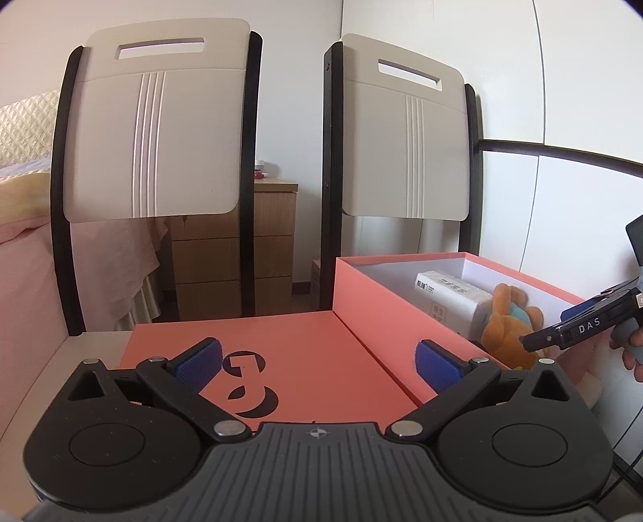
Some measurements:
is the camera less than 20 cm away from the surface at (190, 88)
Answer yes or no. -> no
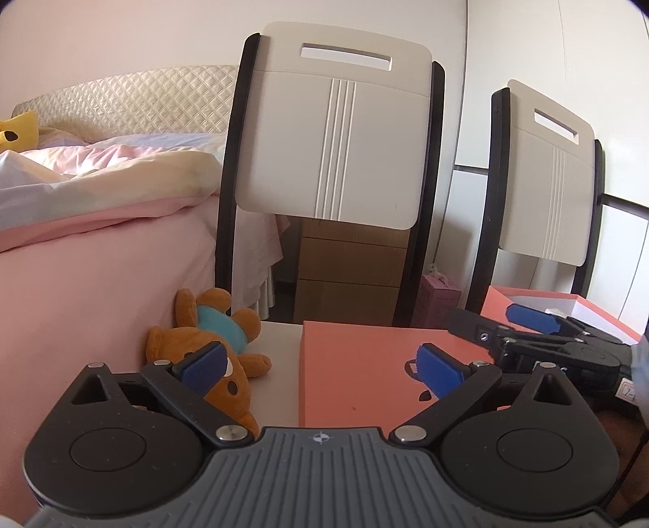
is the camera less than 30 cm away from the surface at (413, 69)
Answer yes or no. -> no
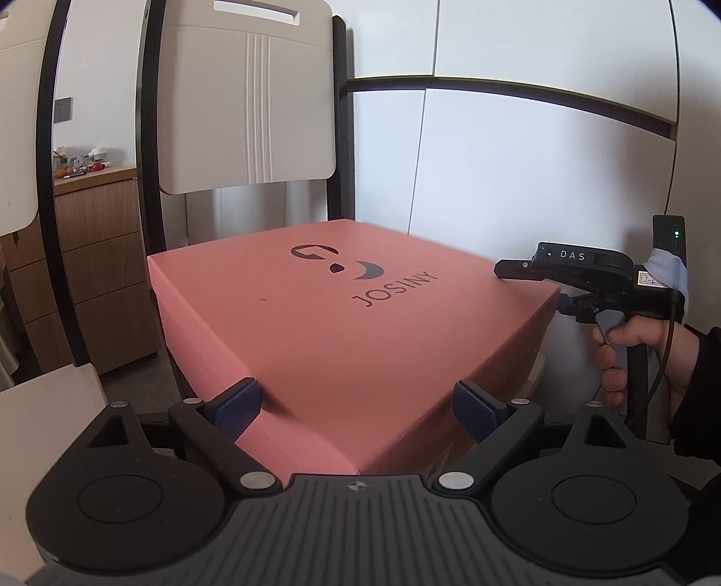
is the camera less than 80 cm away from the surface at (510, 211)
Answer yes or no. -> yes
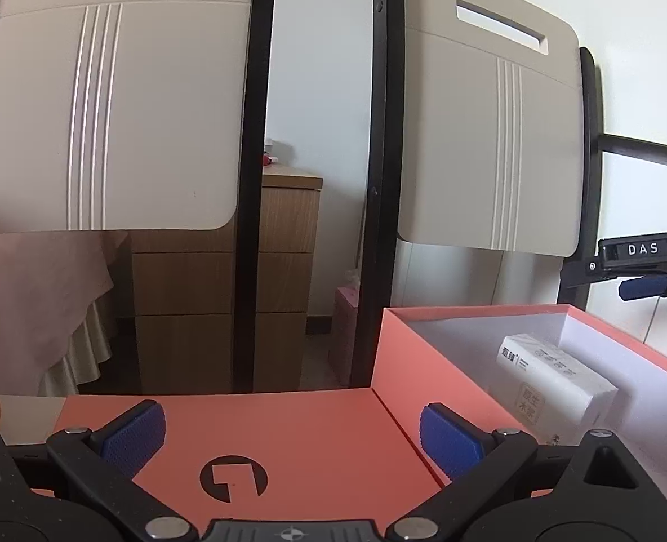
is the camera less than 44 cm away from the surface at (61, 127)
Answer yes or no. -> yes
